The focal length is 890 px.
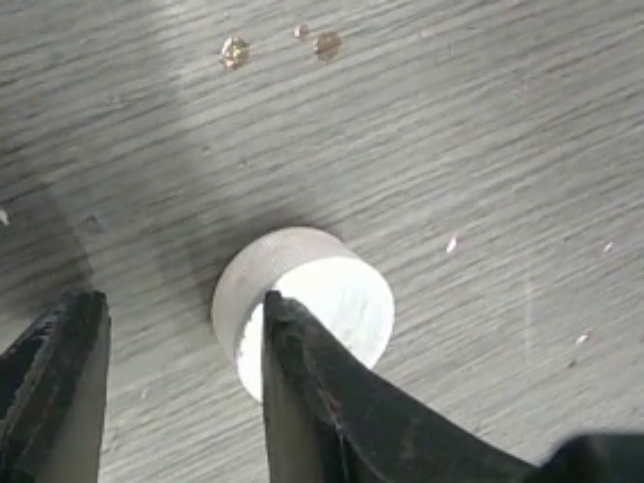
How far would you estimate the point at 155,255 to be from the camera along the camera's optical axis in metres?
0.151

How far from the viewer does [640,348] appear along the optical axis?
0.822ft

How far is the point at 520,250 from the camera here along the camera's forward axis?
0.202 metres

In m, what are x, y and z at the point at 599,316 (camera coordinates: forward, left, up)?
(0.233, -0.068, -0.018)

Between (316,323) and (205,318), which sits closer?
(316,323)

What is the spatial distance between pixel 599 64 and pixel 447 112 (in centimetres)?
3.7

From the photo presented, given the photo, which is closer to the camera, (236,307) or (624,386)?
(236,307)

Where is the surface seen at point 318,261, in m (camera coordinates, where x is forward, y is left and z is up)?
(0.158, 0.001, -0.003)

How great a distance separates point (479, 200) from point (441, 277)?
0.73 inches

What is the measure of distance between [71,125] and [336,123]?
0.048m

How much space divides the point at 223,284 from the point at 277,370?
4.9 centimetres

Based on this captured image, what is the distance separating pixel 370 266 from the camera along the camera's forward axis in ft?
0.545

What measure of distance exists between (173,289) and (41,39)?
53 millimetres

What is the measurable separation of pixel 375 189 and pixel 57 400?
3.48 inches

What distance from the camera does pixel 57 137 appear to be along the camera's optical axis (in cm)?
13.0

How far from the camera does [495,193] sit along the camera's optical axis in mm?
188

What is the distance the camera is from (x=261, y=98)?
0.146 m

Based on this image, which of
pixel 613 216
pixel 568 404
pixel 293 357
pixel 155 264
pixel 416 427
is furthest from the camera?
pixel 568 404

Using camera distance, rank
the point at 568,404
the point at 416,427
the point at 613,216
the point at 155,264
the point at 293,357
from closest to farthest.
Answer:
the point at 416,427, the point at 293,357, the point at 155,264, the point at 613,216, the point at 568,404

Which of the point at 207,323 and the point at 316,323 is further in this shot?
the point at 207,323

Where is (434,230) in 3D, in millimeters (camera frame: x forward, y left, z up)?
(184, -22, 2)

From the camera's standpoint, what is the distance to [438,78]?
16.4 cm

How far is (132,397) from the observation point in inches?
6.52
